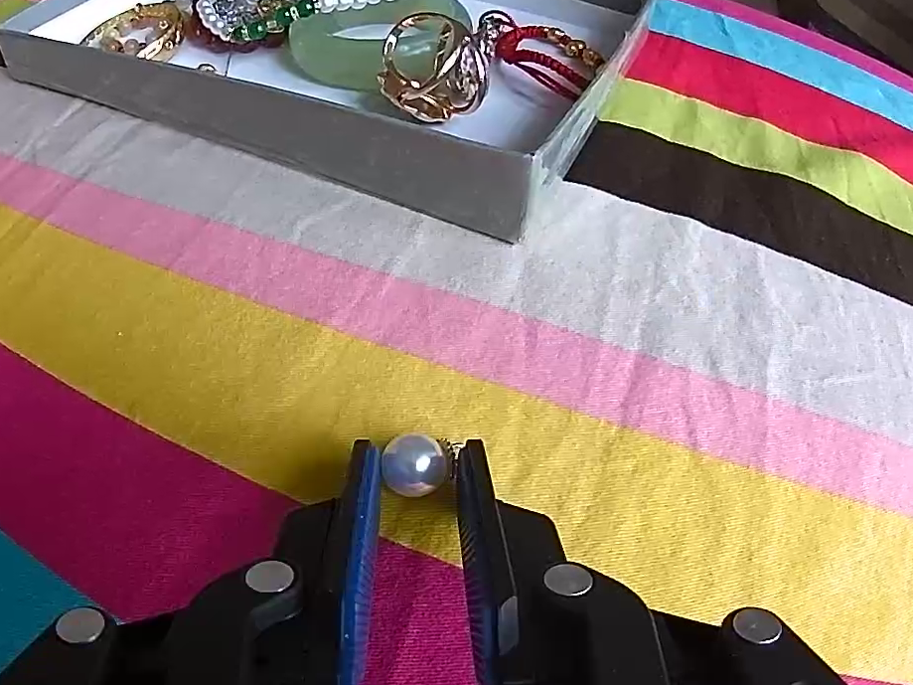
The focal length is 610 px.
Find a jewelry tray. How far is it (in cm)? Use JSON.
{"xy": [312, 132], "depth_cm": 18.0}
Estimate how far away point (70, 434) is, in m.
0.135
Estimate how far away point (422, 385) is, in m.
0.146
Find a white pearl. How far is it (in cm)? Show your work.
Pixel: (414, 466)
Opposite edges: (411, 434), (420, 496)
Size in the image = sqrt((420 - 411)**2 + (496 - 434)**2) = 63 px
Real size ~ 1.3 cm
Distance = focal length * real size / size in the image = 610 * 1.3 / 63 = 12.6 cm
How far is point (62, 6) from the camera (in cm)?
26.8
